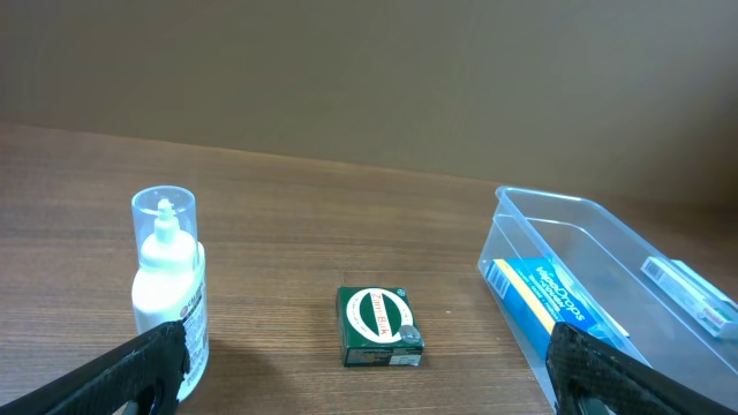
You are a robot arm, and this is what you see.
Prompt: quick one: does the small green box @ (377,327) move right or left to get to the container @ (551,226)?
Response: Right.

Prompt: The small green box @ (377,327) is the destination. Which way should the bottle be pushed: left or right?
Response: Right.

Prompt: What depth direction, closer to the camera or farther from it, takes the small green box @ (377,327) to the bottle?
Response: Closer.

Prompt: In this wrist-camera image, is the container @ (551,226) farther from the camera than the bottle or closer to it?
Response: Farther.

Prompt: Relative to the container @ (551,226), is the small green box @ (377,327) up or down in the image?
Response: Down.

